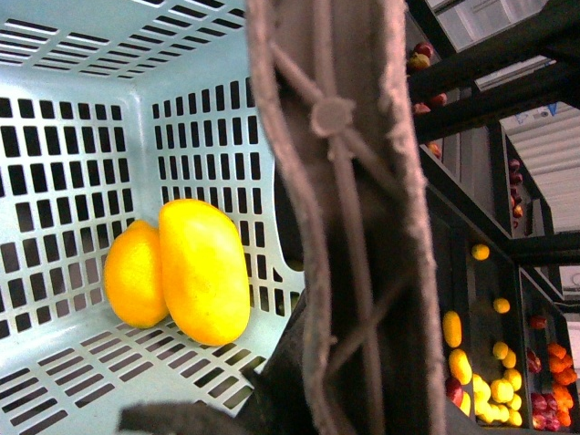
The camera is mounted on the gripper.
Does this frame include the shorter lemon? Reply YES or NO.
YES

what is distance of point column 215, row 79 to the camera
From where the picture was taken, point column 215, row 79 is about 264 millimeters away.

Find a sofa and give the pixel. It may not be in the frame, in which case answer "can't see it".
can't see it

longer yellow mango visible? Reply YES or NO.
YES

